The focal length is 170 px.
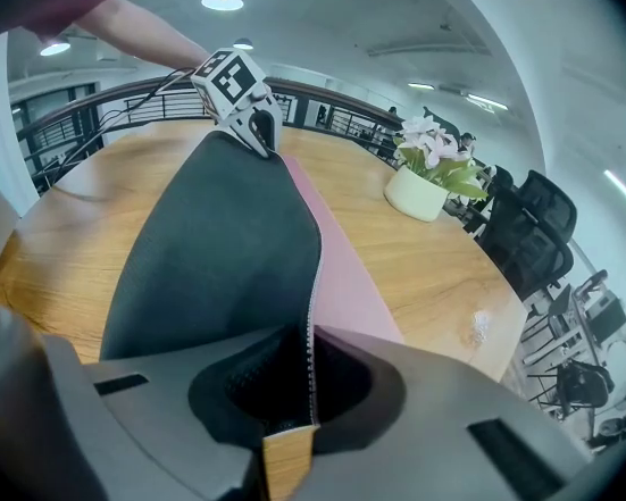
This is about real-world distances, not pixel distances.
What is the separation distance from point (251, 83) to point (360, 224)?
0.26m

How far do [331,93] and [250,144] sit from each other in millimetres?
851

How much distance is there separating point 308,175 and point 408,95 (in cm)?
641.6

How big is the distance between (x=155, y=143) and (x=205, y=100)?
0.879 ft

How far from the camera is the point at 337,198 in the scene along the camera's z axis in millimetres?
282

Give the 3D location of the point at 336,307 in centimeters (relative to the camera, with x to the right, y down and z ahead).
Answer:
(2.0, 4.8, 14.0)

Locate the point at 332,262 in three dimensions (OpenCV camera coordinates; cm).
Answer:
(2.0, 1.3, 17.4)

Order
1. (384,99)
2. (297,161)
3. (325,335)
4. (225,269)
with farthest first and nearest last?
(384,99) > (297,161) > (225,269) > (325,335)

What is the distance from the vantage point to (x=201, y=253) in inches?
5.37

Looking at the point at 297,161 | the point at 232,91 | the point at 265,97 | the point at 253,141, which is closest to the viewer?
the point at 232,91

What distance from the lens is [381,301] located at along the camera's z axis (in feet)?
0.52

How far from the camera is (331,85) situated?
388.0 centimetres

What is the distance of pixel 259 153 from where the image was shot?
10.93 inches

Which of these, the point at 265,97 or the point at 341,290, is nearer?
the point at 341,290

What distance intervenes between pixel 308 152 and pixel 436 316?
1.548ft

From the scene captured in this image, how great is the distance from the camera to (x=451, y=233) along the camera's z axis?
1.104ft

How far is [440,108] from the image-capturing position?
3.55 metres

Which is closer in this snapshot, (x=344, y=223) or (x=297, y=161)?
(x=344, y=223)

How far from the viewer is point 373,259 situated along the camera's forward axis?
19.8 centimetres

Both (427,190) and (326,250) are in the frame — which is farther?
(427,190)

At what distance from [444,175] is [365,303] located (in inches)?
11.77

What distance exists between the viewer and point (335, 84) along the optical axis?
384.8cm

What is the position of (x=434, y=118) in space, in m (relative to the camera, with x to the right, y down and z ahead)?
(0.752, -0.777, 0.749)
